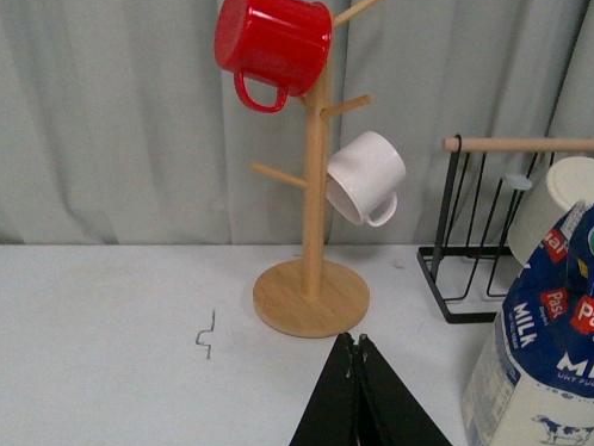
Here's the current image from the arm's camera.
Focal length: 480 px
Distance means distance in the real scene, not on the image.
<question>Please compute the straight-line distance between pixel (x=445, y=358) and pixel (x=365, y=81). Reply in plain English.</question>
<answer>Roughly 28.4cm in a straight line.</answer>
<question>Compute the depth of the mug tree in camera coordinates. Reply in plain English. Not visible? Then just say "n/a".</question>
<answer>It's about 43.7cm away.</answer>
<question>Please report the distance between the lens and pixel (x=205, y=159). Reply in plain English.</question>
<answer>Roughly 53.5cm from the viewpoint.</answer>
